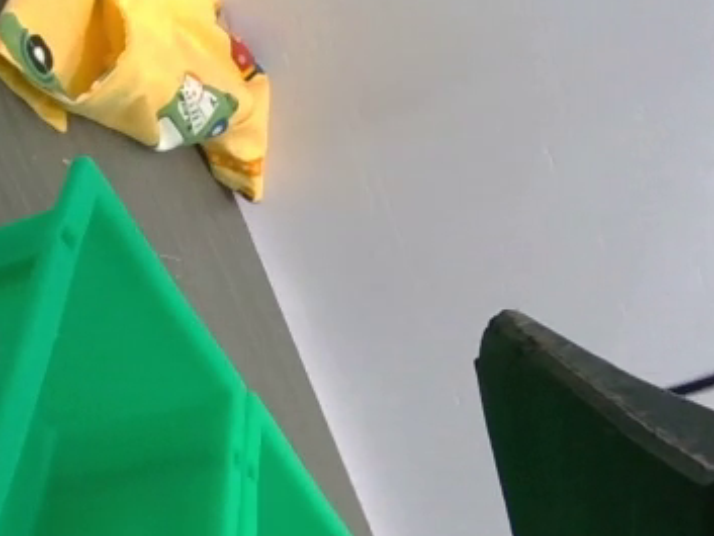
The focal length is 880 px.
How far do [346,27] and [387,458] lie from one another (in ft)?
1.162

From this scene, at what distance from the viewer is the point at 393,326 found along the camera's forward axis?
0.697m

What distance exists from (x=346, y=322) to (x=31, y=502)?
40.7cm

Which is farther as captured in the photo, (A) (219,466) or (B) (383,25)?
(B) (383,25)

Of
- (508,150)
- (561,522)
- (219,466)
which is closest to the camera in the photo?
(561,522)

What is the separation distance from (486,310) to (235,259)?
0.675 ft

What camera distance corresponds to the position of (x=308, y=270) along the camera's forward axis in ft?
2.244

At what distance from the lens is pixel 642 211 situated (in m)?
0.645

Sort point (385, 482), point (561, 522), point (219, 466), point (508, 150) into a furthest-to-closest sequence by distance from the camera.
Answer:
1. point (385, 482)
2. point (508, 150)
3. point (219, 466)
4. point (561, 522)

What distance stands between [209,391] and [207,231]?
0.250 metres

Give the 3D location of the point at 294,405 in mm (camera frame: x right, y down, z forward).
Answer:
(-47, 98, 632)

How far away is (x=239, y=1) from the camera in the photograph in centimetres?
60.7

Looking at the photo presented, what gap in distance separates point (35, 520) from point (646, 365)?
0.507 metres

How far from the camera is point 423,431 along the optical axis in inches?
28.85

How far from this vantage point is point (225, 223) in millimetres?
593

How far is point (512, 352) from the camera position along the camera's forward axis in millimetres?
135

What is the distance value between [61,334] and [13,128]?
11.8 cm

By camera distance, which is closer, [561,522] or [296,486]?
[561,522]

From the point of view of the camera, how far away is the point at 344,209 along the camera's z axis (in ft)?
2.174

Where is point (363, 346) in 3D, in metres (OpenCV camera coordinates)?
(0.003, 0.062, 0.707)

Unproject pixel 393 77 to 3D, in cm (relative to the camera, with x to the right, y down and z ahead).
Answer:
(2.4, -13.5, 62.1)

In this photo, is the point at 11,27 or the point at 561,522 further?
the point at 11,27

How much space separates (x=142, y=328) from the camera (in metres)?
0.295
